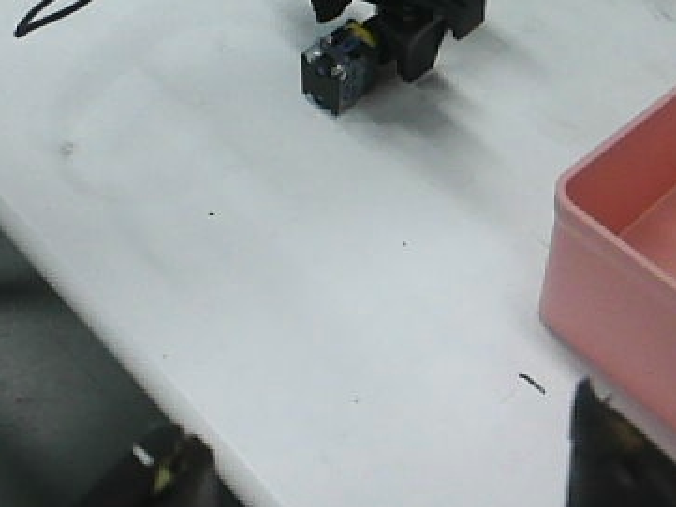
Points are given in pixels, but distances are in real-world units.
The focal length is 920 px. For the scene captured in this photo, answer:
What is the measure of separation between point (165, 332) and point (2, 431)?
33.18 inches

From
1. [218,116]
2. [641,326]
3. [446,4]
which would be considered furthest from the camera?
[218,116]

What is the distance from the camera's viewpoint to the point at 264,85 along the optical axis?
0.568 metres

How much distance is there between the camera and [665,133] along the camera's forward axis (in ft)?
1.485

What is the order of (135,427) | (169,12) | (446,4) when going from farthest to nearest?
1. (135,427)
2. (169,12)
3. (446,4)

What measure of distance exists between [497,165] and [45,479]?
2.809 ft

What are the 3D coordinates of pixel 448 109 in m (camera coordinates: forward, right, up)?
(0.561, 0.068, 0.088)

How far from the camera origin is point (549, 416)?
44.9 cm

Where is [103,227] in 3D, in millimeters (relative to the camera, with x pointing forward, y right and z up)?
(505, -127, 14)

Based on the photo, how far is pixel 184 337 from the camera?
468 millimetres

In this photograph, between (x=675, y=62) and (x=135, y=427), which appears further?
(x=135, y=427)

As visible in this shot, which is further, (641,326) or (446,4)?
(446,4)

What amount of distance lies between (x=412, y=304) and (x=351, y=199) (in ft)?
0.247

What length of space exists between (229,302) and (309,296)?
4.2cm

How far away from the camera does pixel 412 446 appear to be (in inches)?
17.29

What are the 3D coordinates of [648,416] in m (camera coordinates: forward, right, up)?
(0.446, 0.151, -0.079)

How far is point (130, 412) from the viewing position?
1231mm

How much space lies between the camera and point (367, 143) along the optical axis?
544 millimetres

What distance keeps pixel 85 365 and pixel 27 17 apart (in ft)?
2.482

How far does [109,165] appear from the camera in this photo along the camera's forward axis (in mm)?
529

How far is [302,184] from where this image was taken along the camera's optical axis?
0.525m

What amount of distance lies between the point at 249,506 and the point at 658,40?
39.5cm

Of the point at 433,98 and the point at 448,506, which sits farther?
the point at 433,98
